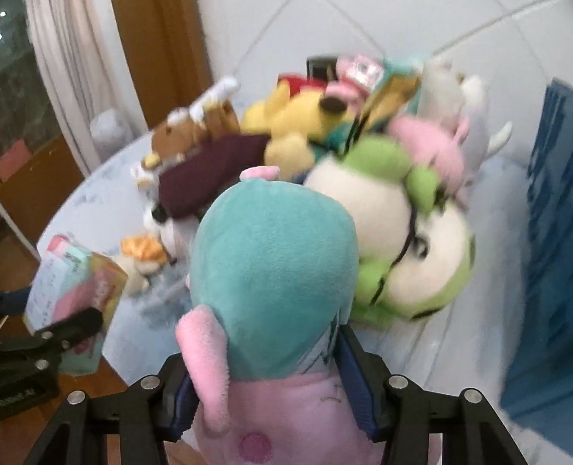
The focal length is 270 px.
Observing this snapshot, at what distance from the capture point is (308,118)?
1.276ft

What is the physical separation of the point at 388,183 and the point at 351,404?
177 millimetres

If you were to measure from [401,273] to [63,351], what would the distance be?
264mm

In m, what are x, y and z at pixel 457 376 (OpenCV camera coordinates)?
(0.197, 0.156, 0.223)

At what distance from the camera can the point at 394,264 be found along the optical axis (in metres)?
0.23

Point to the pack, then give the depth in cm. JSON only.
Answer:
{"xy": [73, 306], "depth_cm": 12.2}

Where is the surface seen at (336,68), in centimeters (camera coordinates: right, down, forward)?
(12.8, -41.9, 57.5)

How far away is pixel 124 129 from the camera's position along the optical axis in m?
1.27

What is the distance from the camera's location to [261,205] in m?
0.10

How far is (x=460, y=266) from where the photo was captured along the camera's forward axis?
214 millimetres

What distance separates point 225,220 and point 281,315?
4.2 cm

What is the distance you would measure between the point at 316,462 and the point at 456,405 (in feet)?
0.18

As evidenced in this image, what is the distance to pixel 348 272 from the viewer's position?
4.17 inches

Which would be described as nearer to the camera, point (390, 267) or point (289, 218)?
point (289, 218)

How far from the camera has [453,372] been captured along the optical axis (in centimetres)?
22.7

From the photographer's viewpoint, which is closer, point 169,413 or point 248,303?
point 169,413

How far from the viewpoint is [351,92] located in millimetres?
480

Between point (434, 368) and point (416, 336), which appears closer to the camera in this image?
point (434, 368)

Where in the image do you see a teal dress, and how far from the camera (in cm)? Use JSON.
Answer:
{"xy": [276, 293], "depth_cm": 9.3}
